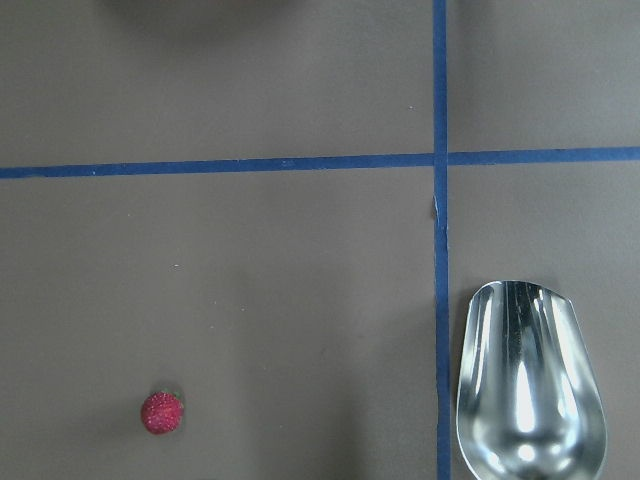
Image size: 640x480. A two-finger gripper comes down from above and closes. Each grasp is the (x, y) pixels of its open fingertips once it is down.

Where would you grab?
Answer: [[147, 382], [186, 436]]

